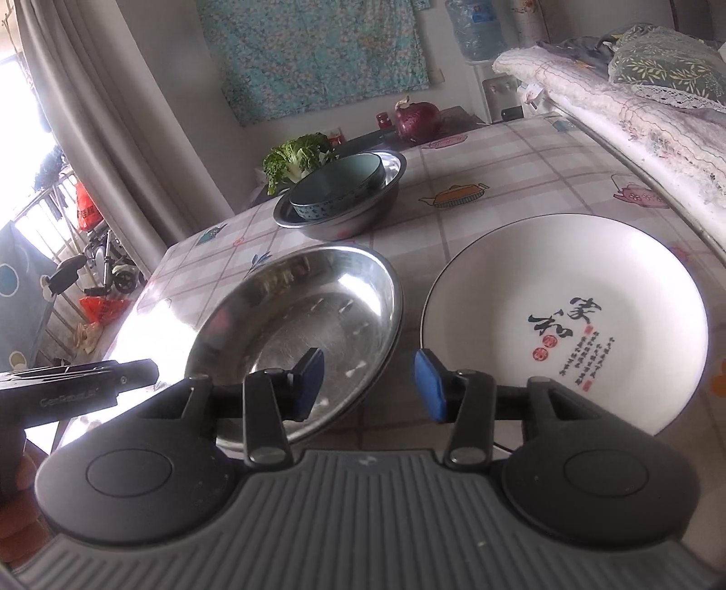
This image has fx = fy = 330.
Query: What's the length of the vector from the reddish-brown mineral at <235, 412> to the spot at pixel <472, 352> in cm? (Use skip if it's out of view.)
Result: skip
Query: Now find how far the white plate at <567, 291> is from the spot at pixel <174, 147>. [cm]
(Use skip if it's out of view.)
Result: Around 185.4 cm, point to point.
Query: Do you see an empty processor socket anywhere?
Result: No.
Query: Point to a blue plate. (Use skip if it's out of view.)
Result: skip
